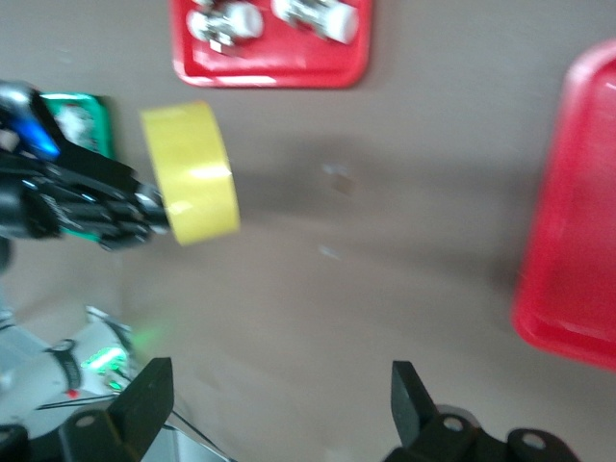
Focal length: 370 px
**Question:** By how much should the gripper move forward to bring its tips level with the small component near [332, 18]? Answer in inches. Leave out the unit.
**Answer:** 12.2

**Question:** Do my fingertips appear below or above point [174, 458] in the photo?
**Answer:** above

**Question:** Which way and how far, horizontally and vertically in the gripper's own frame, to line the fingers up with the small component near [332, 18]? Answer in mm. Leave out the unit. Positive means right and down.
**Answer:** [40, -280]

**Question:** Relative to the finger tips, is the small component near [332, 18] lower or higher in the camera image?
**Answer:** higher

